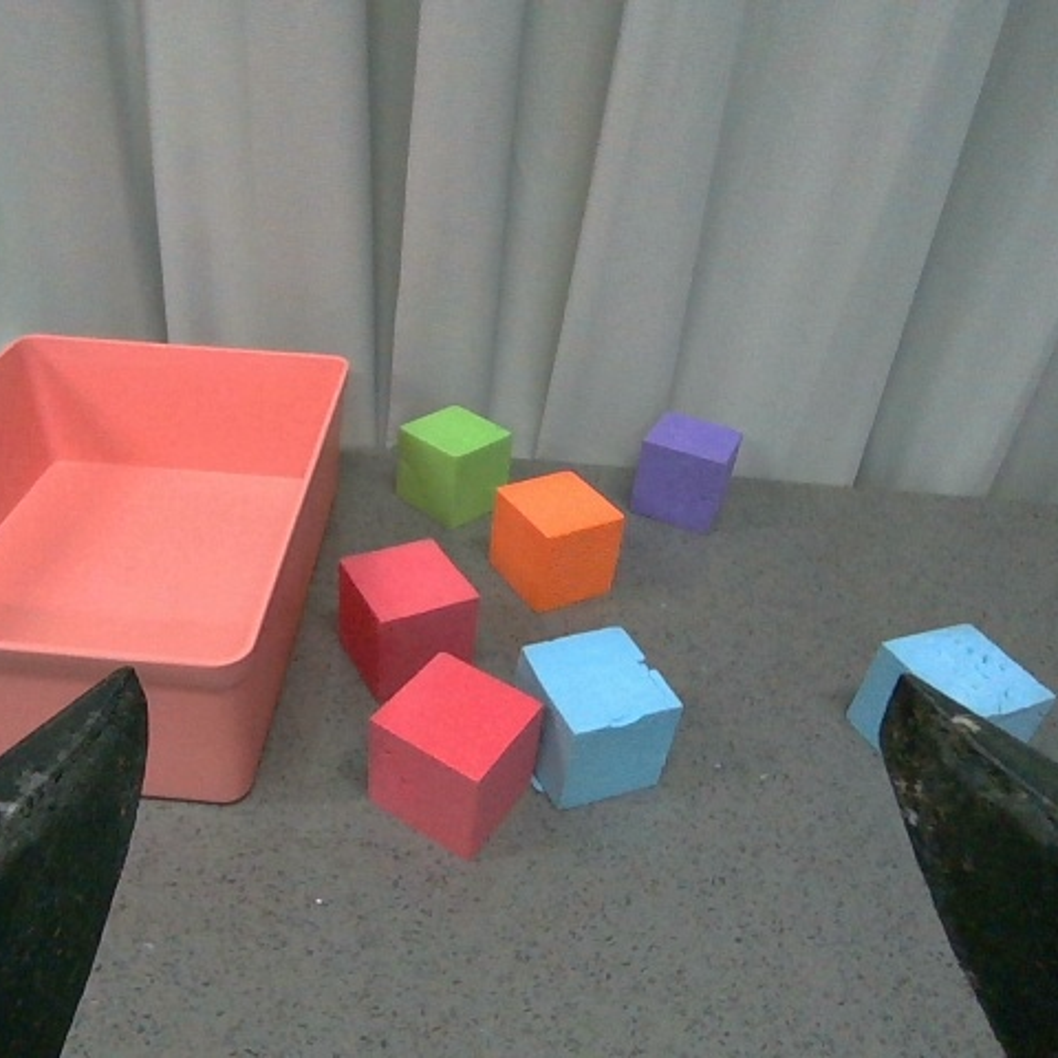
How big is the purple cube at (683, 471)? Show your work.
True size ≈ 7.9 cm
Opposite edges: (669, 521), (698, 419)
Apparent size = √((698 - 669)² + (521 - 419)²) = 106 px
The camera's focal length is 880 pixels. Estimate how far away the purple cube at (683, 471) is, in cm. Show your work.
Depth = focal length · true size / apparent size = 880 · 7.9 / 106 = 65.6 cm
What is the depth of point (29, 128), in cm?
60.3
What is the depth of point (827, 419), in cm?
69.2
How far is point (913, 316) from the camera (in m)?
0.663
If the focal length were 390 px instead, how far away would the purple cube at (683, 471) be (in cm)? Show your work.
Depth = focal length · true size / apparent size = 390 · 7.9 / 106 = 29.1 cm
